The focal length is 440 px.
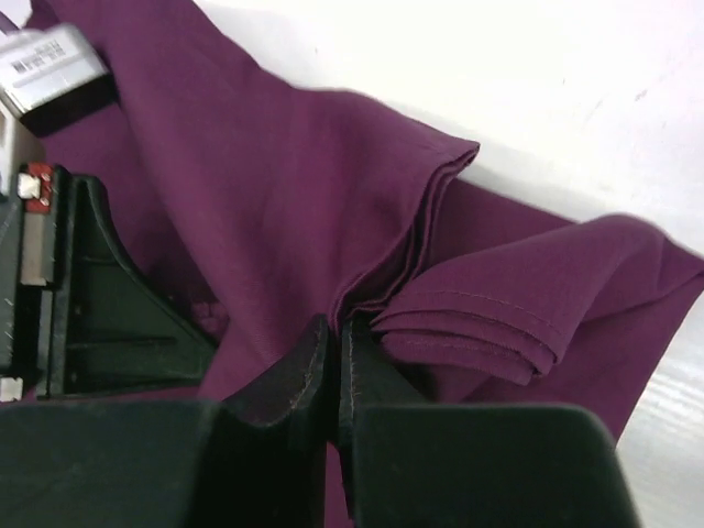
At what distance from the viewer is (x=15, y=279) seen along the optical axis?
160 mm

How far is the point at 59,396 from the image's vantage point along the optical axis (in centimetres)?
16.8

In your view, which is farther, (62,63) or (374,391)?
(62,63)

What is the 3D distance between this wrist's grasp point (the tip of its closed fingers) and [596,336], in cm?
9.9

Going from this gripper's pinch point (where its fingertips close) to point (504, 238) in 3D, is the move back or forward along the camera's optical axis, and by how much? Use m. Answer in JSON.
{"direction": "forward", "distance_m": 0.043}

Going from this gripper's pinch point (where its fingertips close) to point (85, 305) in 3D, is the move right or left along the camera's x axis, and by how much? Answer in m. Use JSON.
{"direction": "left", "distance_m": 0.109}

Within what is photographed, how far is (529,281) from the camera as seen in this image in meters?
0.117

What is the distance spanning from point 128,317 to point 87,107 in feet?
0.313

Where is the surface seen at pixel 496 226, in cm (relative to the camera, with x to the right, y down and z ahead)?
(6.4, -1.8, 19.5)

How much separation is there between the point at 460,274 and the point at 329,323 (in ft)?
0.135

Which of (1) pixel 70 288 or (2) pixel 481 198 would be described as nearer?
(1) pixel 70 288

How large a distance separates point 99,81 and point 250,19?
5.14 inches

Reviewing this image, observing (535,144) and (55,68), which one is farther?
(535,144)

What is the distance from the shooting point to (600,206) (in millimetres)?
201

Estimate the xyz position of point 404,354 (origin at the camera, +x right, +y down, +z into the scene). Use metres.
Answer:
(0.013, 0.023, 0.113)

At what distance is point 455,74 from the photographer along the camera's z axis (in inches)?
9.15

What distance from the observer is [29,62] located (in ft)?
0.569

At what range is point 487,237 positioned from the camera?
192 millimetres

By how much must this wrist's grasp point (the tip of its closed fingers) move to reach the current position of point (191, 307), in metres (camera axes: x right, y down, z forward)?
(-0.076, 0.001, 0.067)

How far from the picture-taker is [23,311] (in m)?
0.163

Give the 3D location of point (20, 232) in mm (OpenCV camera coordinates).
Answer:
(-126, -13, 163)

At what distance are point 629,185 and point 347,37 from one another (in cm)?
17.4

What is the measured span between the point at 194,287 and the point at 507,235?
154mm

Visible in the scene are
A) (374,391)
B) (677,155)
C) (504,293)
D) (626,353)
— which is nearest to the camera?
(374,391)

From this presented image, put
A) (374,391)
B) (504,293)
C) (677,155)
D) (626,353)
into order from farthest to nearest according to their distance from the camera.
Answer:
1. (677,155)
2. (626,353)
3. (504,293)
4. (374,391)

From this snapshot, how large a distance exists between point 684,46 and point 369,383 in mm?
230

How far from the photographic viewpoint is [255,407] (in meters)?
0.072
